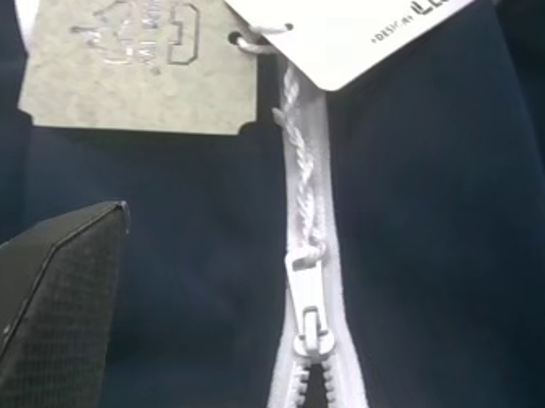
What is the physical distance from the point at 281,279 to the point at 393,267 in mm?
29

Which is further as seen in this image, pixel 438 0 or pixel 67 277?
pixel 438 0

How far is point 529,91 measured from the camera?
0.637 ft

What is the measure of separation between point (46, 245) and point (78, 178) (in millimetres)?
100

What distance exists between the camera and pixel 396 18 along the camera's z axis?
0.631 feet

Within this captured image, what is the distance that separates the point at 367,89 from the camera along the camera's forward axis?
186 millimetres

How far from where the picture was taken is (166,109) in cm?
18.1

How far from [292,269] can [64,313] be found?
0.296 ft

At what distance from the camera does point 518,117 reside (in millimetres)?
173

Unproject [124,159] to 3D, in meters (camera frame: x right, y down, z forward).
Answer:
(-0.041, -0.013, 0.179)

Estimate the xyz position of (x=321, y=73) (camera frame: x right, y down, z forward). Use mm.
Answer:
(14, -38, 183)

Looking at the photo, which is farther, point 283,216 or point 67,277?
point 283,216

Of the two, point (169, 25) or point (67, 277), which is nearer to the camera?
point (67, 277)

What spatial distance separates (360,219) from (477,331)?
0.04m

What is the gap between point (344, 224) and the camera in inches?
6.85

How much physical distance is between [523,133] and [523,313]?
0.05 meters

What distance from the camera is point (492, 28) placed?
0.19 m

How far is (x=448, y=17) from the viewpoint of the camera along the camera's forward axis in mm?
191

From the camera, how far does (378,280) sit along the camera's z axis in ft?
0.55

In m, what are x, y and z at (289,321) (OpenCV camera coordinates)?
(0.004, 0.028, 0.157)
